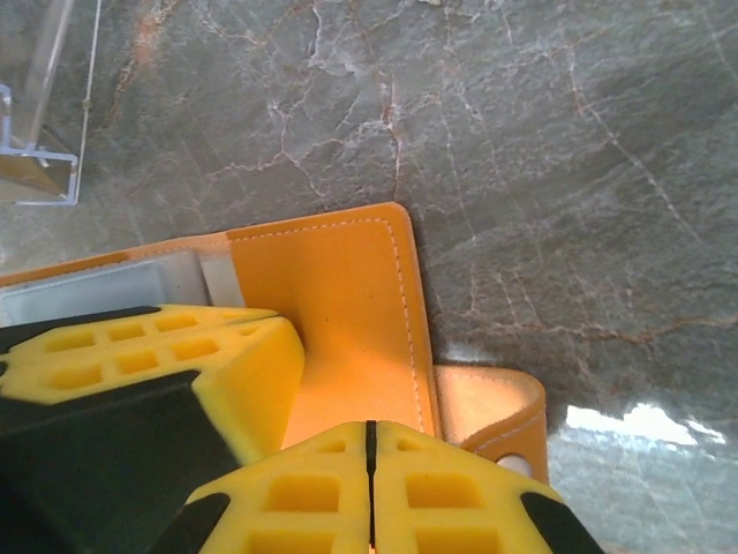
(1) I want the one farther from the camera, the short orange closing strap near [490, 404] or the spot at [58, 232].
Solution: spot at [58, 232]
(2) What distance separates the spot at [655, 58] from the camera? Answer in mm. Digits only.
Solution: 76
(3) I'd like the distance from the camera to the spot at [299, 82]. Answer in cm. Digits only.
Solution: 11.1
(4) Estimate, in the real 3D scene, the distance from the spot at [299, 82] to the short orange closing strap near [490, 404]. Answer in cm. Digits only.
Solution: 9.0
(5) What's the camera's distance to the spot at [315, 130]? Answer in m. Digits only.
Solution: 0.113
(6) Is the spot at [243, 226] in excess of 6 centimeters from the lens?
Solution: Yep
